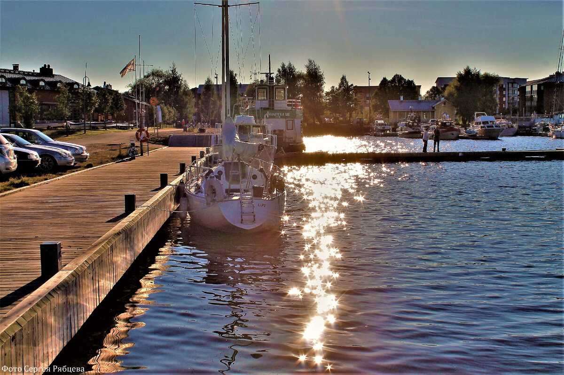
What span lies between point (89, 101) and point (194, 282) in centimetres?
5771

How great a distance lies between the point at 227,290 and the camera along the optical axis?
1162 cm

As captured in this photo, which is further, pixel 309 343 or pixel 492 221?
pixel 492 221

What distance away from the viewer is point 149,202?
15680mm

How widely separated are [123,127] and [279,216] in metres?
68.0

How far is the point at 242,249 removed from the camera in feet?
50.6

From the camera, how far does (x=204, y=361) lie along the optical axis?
8.15 m

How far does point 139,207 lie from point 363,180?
21151 millimetres

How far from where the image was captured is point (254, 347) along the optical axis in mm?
8617

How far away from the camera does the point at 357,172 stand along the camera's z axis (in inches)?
1522

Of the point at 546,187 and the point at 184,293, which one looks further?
the point at 546,187

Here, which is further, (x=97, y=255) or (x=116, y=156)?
(x=116, y=156)

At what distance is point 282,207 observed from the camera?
17453mm

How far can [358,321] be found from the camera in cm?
959

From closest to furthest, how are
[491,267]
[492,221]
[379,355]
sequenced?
1. [379,355]
2. [491,267]
3. [492,221]

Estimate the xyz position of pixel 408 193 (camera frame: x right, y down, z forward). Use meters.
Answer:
(6.46, 0.31, 27.02)

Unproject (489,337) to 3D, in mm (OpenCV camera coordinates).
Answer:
(3492, 2523, 8875)

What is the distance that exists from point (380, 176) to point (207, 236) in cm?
2152

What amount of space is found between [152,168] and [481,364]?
21.7m

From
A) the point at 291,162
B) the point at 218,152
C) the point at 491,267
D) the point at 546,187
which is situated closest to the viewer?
the point at 491,267

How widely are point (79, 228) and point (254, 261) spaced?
4513 mm

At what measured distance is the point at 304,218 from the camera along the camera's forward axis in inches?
809

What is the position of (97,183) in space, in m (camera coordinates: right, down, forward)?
(-7.17, -0.16, 20.44)
